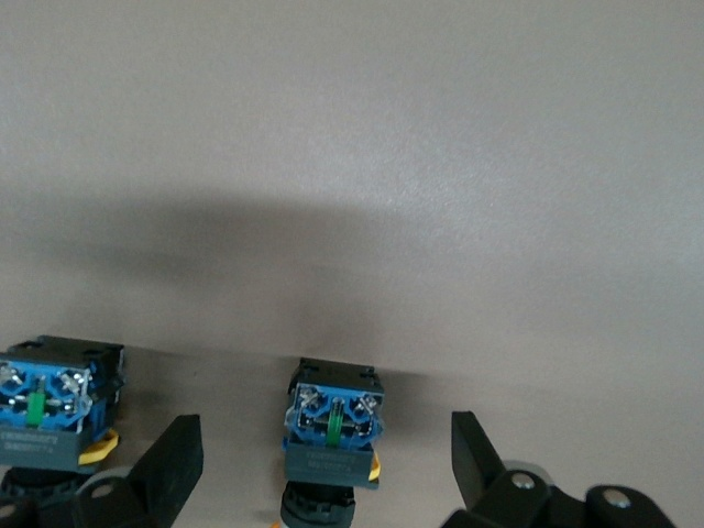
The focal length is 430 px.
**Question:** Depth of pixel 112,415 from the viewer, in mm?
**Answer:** Depth: 174 mm.

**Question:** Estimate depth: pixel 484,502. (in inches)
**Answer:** Roughly 3.8 in from the viewpoint.

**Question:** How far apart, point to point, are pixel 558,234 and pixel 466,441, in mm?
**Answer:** I'd say 102 mm.

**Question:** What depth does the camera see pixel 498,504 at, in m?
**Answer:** Looks like 0.095 m.

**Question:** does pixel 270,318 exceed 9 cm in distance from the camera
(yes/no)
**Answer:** Yes.

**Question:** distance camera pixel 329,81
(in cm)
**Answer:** 16.7 cm, roughly.

